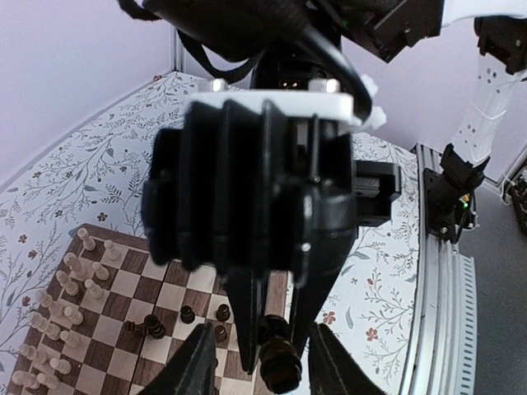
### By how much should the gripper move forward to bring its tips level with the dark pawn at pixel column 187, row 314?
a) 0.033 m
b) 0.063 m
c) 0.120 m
c) 0.120 m

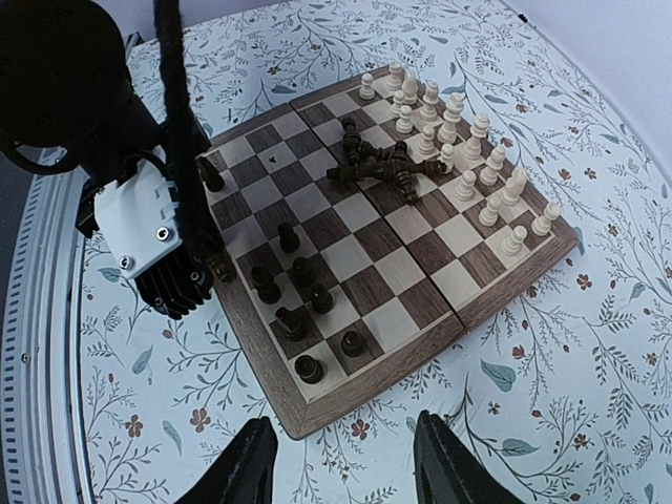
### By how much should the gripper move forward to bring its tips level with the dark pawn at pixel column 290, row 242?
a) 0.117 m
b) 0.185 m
b) 0.185 m

